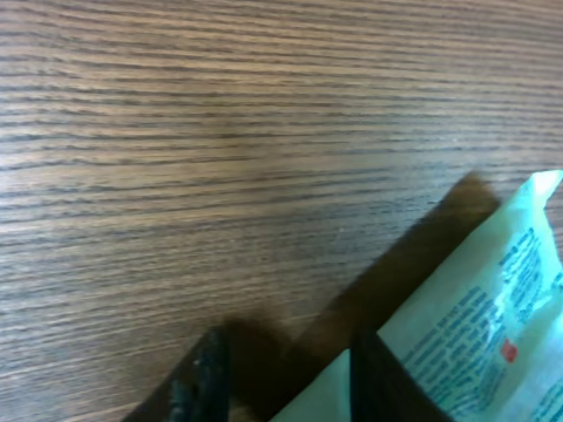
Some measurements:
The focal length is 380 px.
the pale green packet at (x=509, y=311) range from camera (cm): 11
